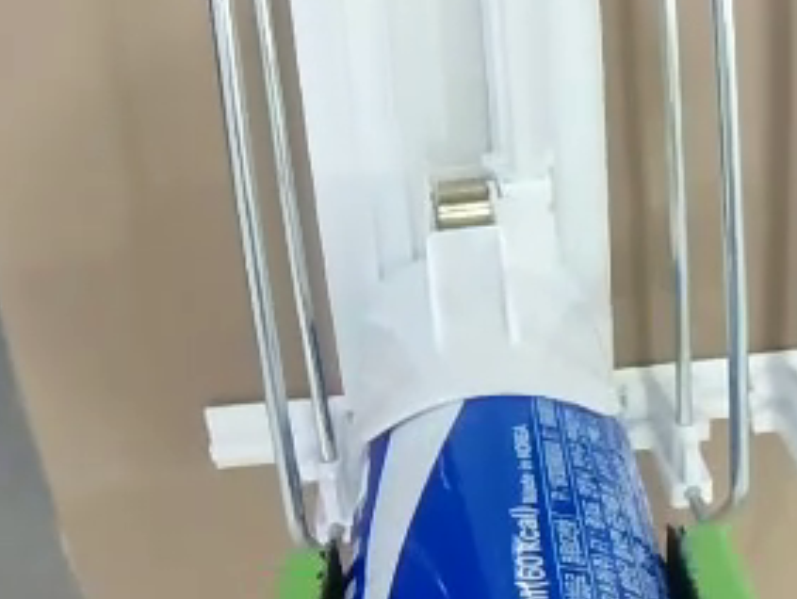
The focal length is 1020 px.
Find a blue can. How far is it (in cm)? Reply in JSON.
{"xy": [507, 583], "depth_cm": 11.9}
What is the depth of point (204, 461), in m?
0.251
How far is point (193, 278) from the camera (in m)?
0.232
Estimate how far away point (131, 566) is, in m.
0.263
